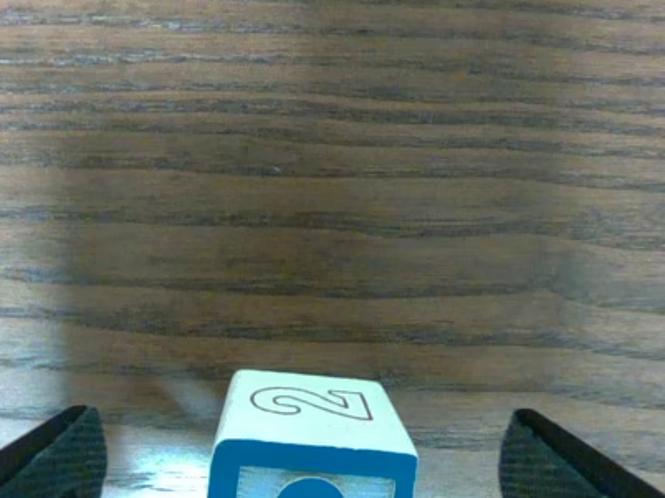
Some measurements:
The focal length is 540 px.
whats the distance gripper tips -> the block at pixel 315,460 2.1 cm.
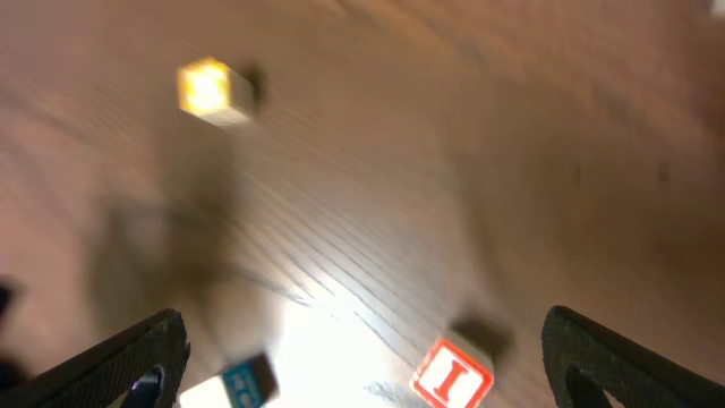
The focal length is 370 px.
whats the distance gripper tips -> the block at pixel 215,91 19.4 cm.
